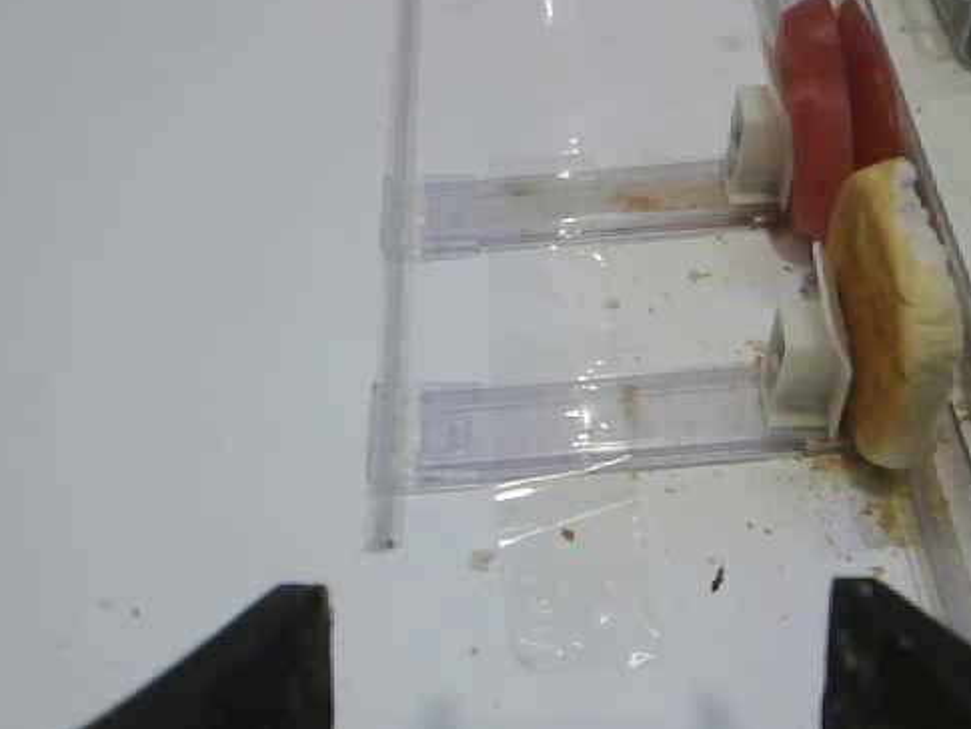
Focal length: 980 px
Input: Based on this wrist cam shot, is the tomato slices seen at x=839, y=107 left of where the TCP is now? True or false?
Output: false
Input: As viewed from the wrist camera, by how much is the tomato slices seen at x=839, y=107 above or below the gripper's line, in cm? Reply in plain English.
Output: I'd say 4.9 centimetres up.
Input: From the fingertips, how far forward (along the gripper axis) is the tomato slices seen at x=839, y=107, in cm? Reply in plain English.
Output: Estimated 22.4 centimetres.
